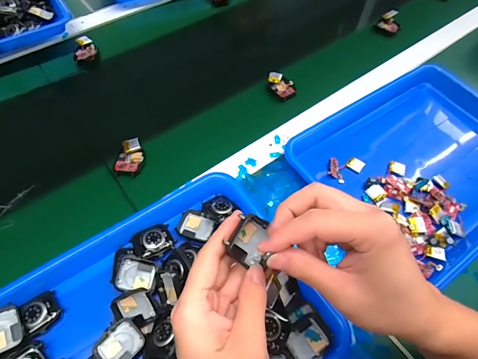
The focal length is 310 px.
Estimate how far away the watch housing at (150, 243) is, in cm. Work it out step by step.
Edges: (133, 251), (171, 235)
True span ~ 4.7 cm
Span in the image = sqrt((171 - 133)**2 + (251 - 235)**2) = 41 px
Depth = focal length * true span / span in the image = 310 * 4.7 / 41 = 35.5 cm
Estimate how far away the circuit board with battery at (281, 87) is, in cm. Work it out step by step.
Edges: (270, 72), (294, 96)
True span ~ 5.7 cm
Span in the image = sqrt((294 - 270)**2 + (96 - 72)**2) = 34 px
Depth = focal length * true span / span in the image = 310 * 5.7 / 34 = 52.0 cm
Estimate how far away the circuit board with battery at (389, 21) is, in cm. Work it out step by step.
Edges: (392, 9), (392, 34)
True span ~ 5.0 cm
Span in the image = 34 - 9 = 25 px
Depth = focal length * true span / span in the image = 310 * 5.0 / 25 = 62.0 cm
